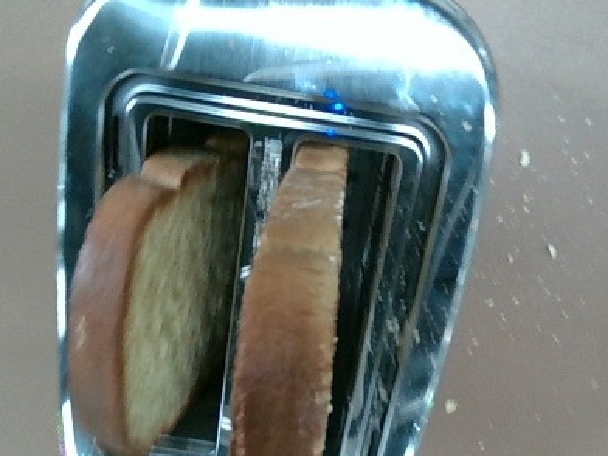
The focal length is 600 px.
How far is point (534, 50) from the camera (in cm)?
35.8
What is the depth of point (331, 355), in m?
0.12
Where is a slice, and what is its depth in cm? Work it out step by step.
Location: (284, 362)
Endpoints: (232, 380), (331, 388)
Apparent span = √((331 - 232)² + (388 - 380)²) = 99 px
Physical span ≈ 1.9 cm
Distance from the camera = focal length · physical span / apparent span = 600 · 1.9 / 99 = 11.5 cm
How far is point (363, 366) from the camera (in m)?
0.24
